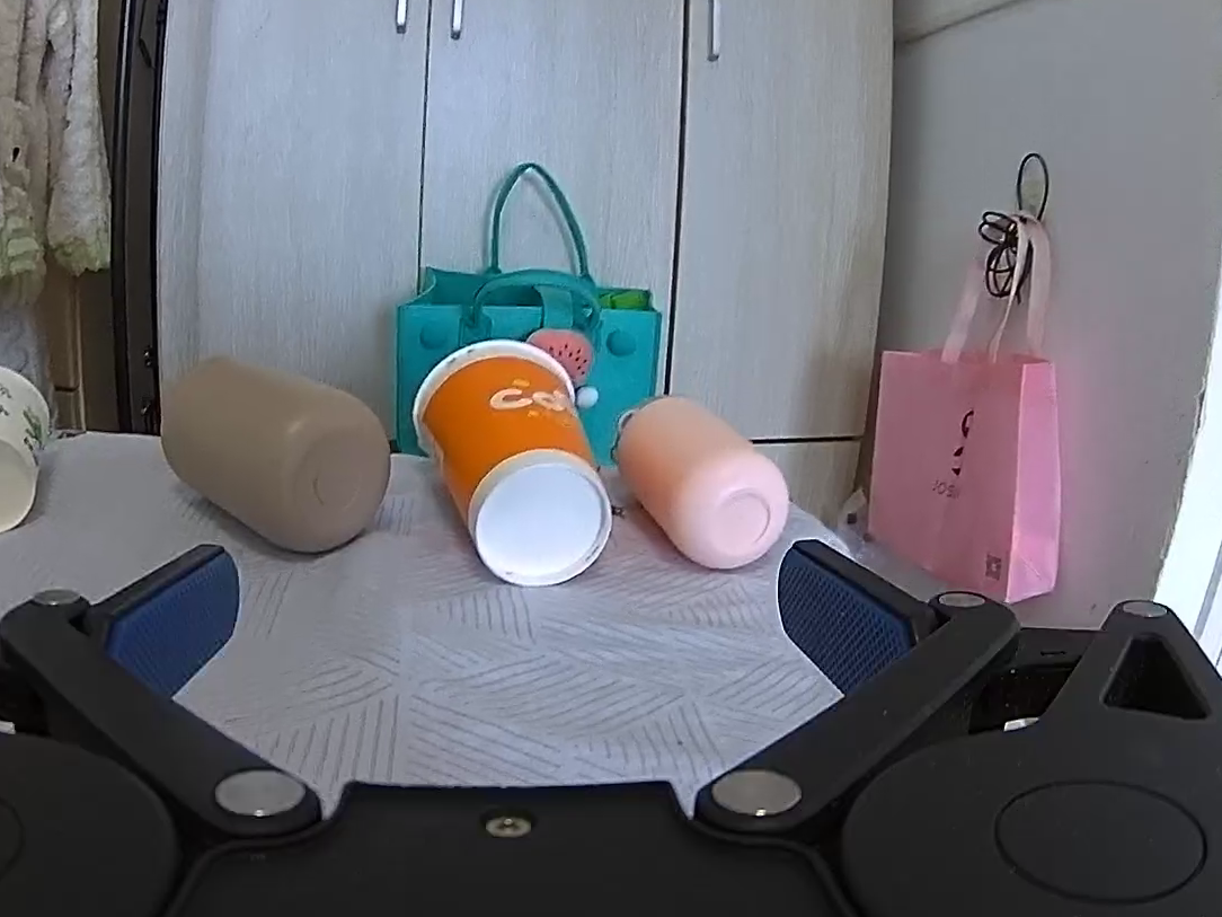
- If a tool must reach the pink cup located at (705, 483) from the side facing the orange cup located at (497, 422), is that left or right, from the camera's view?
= left
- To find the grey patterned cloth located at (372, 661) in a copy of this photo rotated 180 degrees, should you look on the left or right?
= right
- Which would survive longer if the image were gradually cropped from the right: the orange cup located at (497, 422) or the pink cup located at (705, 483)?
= the orange cup
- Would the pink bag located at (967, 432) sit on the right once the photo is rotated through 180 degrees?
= no
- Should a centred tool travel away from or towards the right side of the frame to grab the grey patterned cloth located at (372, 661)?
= away from
